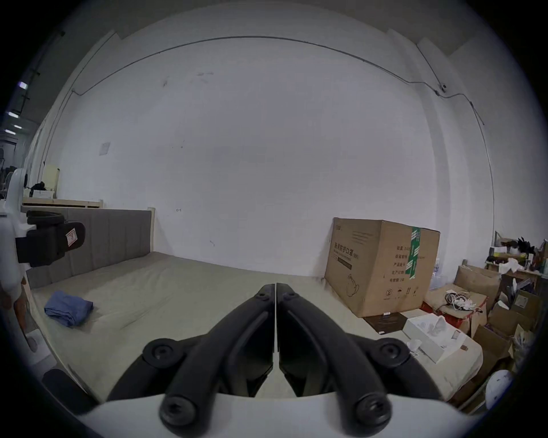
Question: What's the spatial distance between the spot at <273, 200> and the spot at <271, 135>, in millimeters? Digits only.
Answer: 540

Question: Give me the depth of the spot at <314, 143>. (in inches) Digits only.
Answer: 48.5

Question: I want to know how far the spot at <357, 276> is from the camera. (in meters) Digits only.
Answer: 0.771

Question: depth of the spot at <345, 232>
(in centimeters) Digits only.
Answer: 101.8

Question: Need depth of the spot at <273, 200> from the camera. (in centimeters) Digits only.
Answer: 123.5

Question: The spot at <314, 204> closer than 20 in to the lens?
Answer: No.

